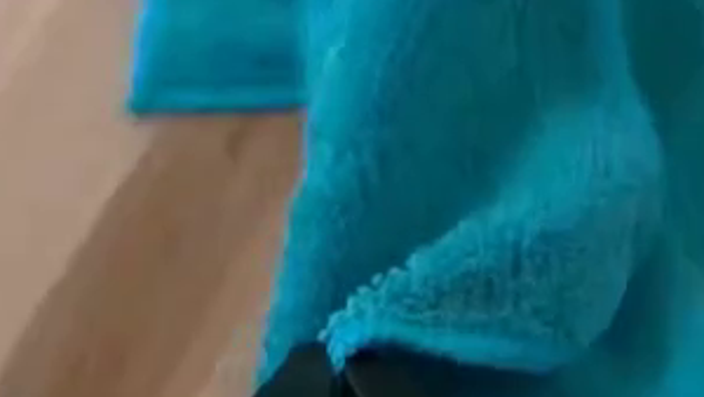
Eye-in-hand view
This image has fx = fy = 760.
lens-to-pixel 343,149 distance: 12.2 centimeters
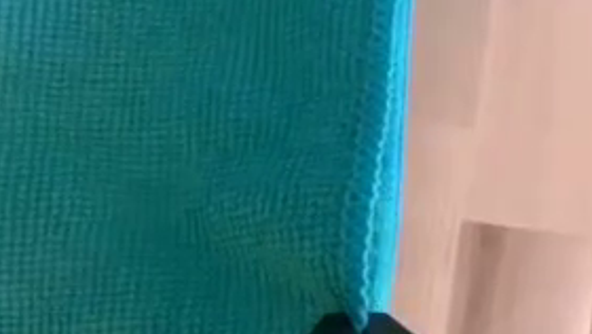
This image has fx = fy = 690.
lens-to-pixel 53,3 distance: 13.1 centimeters
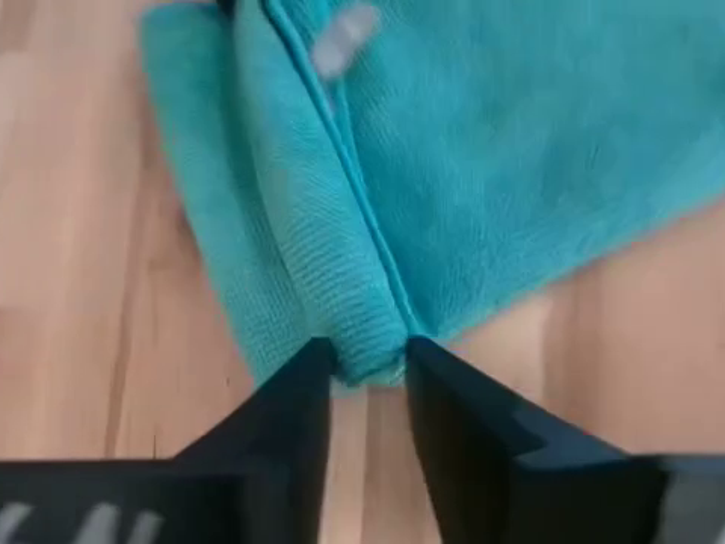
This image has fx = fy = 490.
lens-to-pixel 210,366 distance: 14.5 centimeters
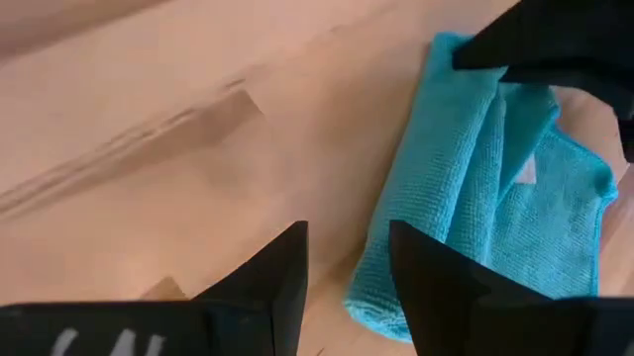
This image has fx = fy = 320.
lens-to-pixel 420,276 distance: 7.9 centimeters
